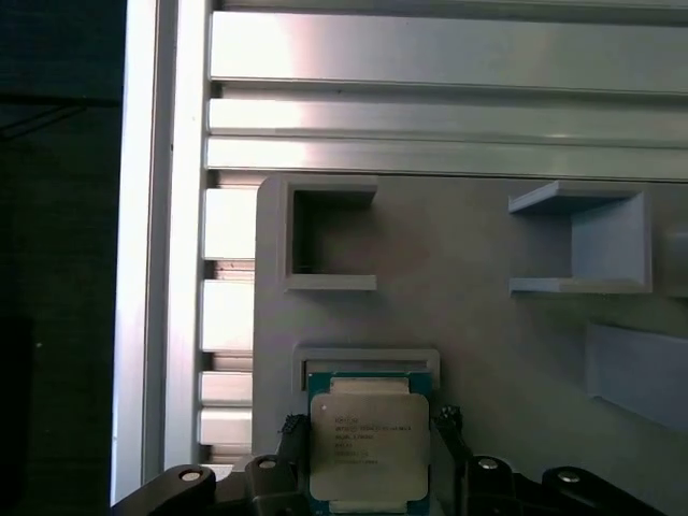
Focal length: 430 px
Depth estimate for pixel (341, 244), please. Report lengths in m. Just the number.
0.181
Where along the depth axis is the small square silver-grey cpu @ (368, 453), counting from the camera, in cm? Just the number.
15.1
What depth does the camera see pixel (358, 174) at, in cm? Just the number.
18.7
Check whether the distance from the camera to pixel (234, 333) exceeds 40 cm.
Nope
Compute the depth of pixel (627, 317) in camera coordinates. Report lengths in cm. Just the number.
18.2
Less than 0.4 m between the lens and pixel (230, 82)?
Yep
